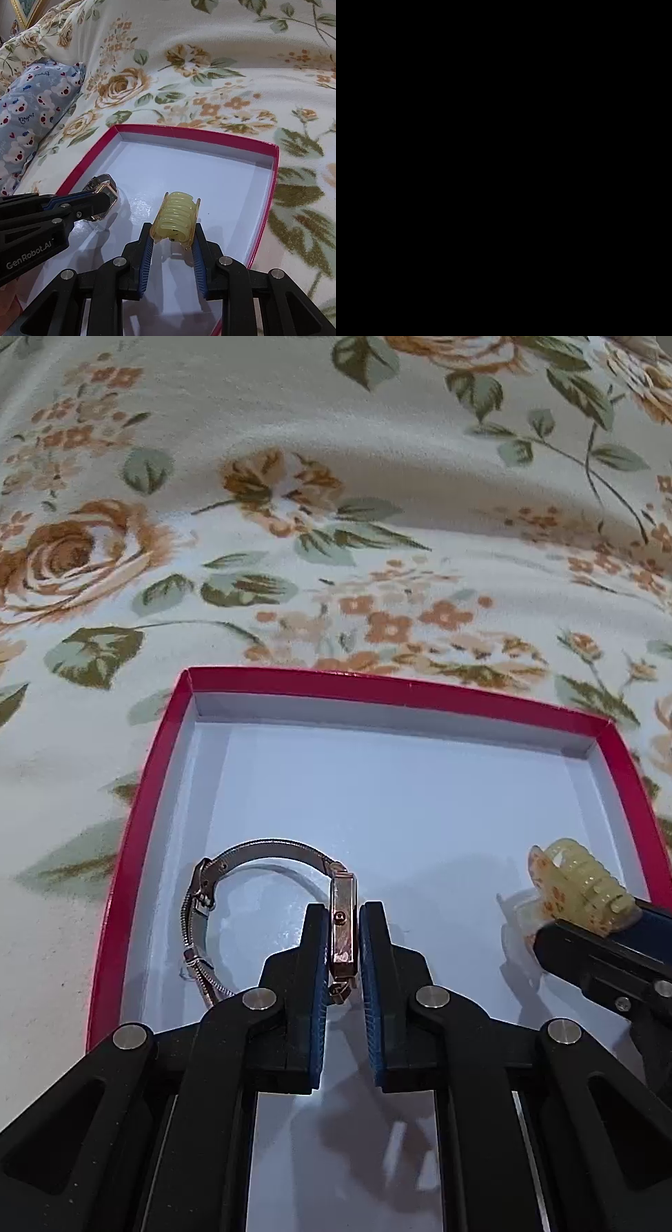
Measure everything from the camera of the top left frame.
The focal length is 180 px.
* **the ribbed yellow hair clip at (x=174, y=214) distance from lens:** 10.8 cm
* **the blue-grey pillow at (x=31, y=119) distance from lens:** 43.2 cm
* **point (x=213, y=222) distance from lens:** 14.0 cm
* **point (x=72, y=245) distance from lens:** 16.1 cm
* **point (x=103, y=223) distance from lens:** 17.1 cm
